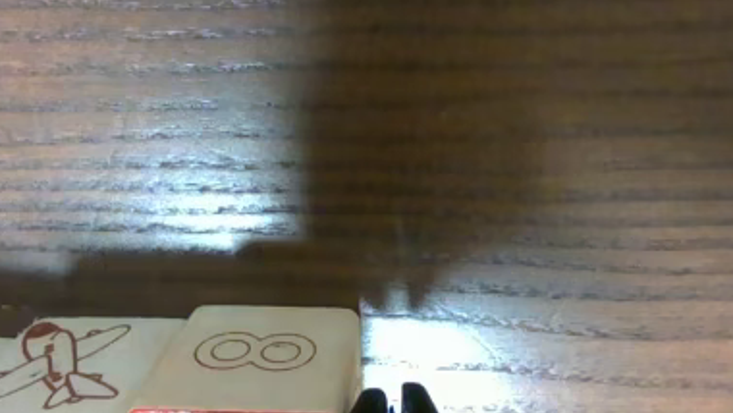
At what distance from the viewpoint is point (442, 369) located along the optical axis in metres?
0.115

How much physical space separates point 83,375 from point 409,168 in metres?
0.061

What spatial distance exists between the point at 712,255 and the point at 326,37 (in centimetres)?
7.4

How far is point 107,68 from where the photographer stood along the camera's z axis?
0.102 metres

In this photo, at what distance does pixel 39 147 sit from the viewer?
0.349 feet

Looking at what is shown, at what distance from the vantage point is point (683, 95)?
97 mm

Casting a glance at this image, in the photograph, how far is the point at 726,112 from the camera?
0.319 ft

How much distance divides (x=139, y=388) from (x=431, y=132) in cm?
6.0

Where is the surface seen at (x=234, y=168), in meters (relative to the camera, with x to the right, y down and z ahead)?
(-0.022, -0.006, 0.105)

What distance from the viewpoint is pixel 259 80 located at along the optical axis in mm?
100

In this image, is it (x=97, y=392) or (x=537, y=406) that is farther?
(x=537, y=406)

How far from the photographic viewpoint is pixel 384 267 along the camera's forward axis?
4.31 inches

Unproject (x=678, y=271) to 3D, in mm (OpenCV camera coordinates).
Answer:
(54, 11, 106)

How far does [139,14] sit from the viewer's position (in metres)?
0.098

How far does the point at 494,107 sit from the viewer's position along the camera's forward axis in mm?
99

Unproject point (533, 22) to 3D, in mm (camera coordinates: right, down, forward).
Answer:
(26, -28, 95)

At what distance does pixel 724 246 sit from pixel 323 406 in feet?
0.237

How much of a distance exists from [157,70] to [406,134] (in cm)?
4.1
